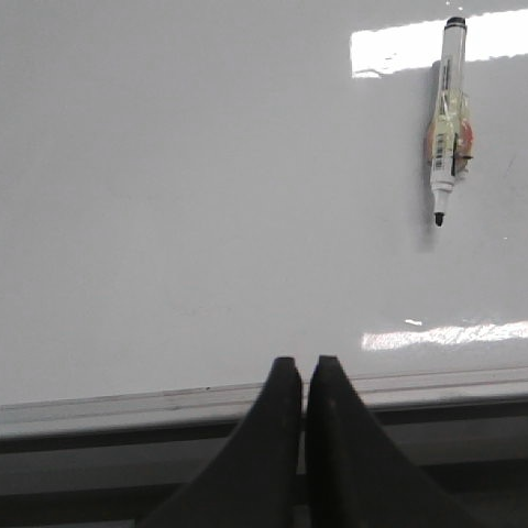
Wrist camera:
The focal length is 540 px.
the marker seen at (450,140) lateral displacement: 0.094 meters to the right
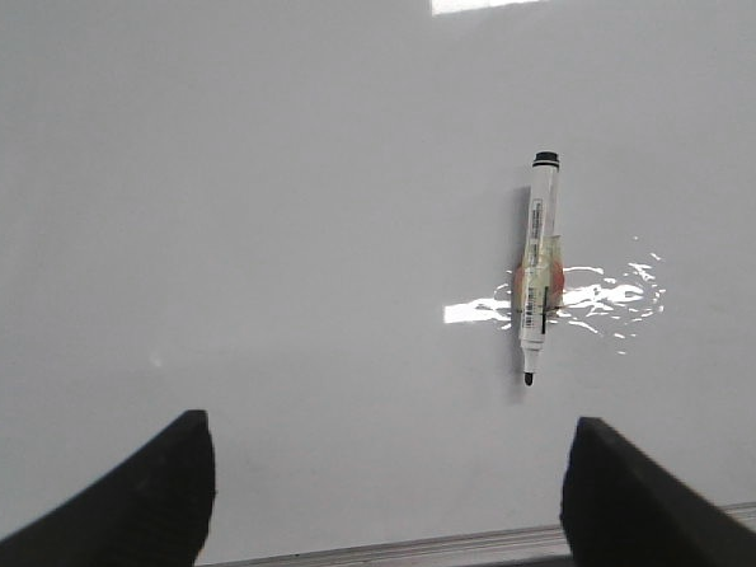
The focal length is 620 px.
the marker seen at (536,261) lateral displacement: 0.088 meters to the right
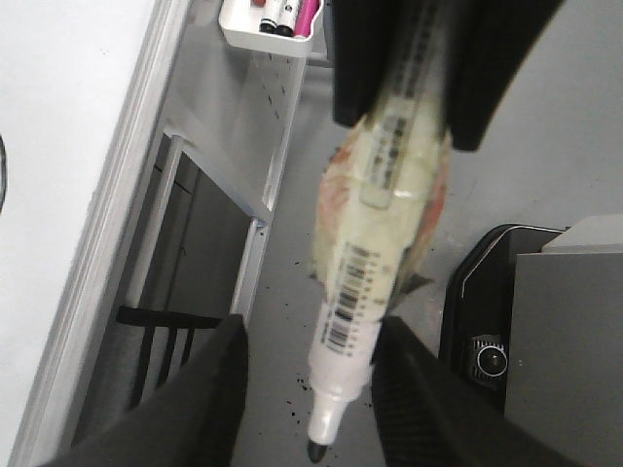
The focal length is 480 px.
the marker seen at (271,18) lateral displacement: 0.031 meters to the left
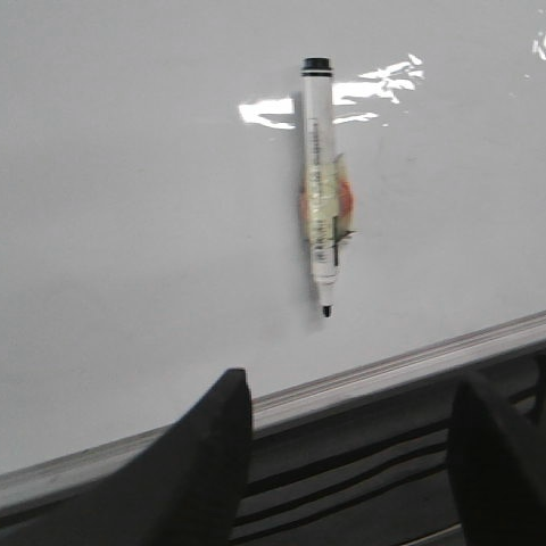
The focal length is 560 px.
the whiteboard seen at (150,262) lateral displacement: 0.106 meters to the left
